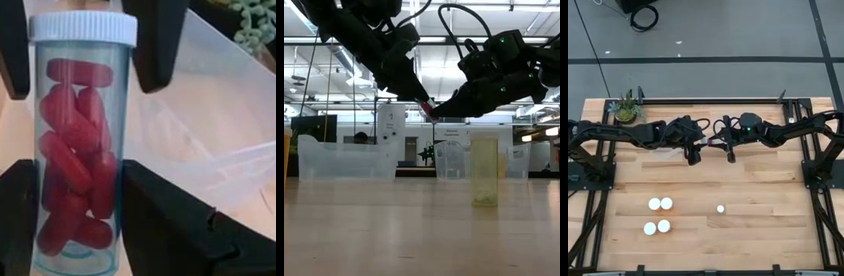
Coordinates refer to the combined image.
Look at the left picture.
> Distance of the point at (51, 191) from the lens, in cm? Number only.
9.8
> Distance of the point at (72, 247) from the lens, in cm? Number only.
9.9
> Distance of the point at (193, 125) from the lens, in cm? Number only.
36.8
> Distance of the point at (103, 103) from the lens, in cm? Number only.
9.7
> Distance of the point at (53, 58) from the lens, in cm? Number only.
9.5
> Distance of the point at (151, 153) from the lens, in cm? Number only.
32.9
